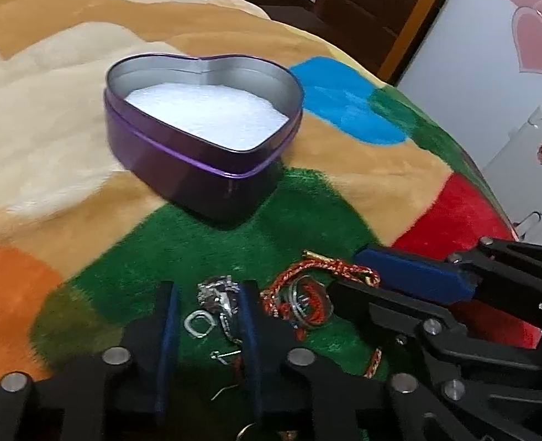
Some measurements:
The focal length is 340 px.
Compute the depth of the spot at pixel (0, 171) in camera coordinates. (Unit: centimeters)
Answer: 12.2 centimeters.
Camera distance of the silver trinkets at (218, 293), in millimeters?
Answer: 123 millimeters.
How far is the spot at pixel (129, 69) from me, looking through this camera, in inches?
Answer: 6.0 inches.
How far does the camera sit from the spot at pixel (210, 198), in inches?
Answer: 5.2 inches.
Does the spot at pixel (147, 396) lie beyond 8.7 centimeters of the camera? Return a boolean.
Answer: False
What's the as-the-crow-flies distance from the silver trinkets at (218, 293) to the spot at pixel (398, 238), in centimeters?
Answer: 9.7 centimeters.
